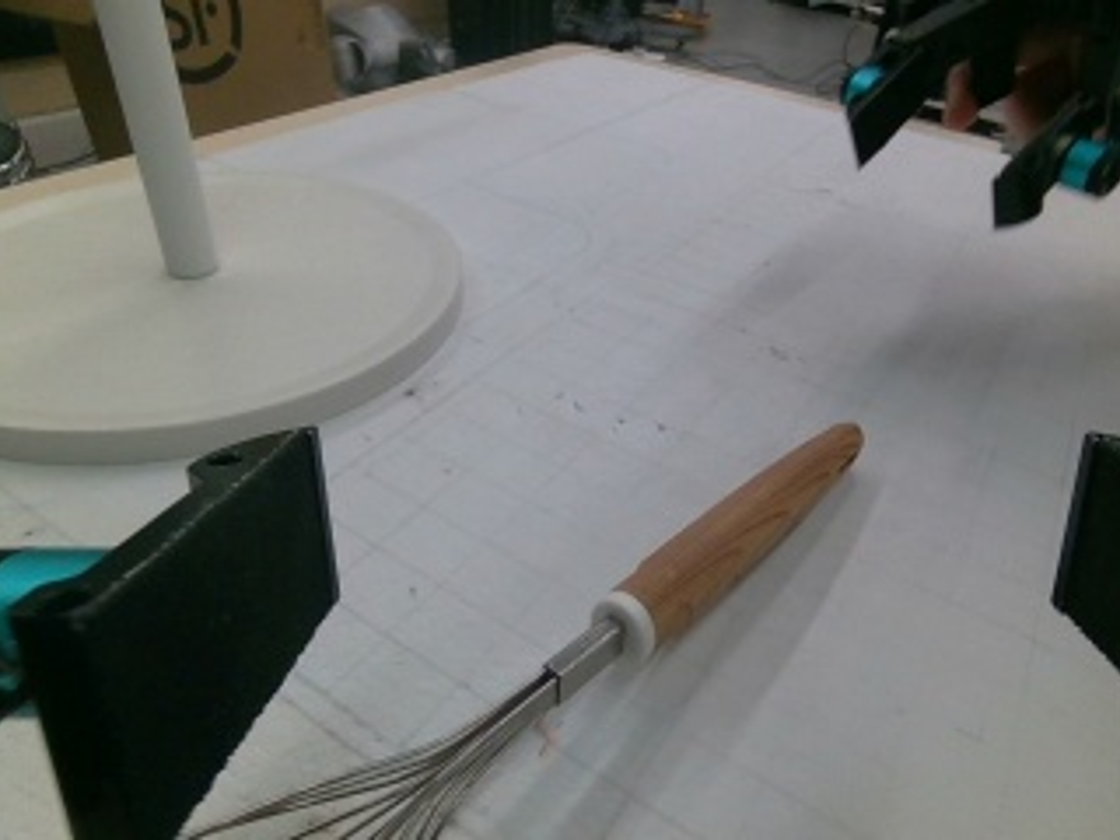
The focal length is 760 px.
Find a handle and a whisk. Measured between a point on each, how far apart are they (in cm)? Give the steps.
Handle: pixel (687, 572), depth ≈ 17.8 cm
Whisk: pixel (400, 796), depth ≈ 15.4 cm
Offset across the image ≈ 7.4 cm
Depth offset = 17.8 - 15.4 = 2.4 cm
Straight-line distance = √(offset across the image² + depth offset²) = √(7.4² + 2.4²) = 7.8 cm
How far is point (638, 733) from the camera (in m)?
0.172
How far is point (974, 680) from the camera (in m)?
0.192
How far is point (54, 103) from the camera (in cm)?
212.2
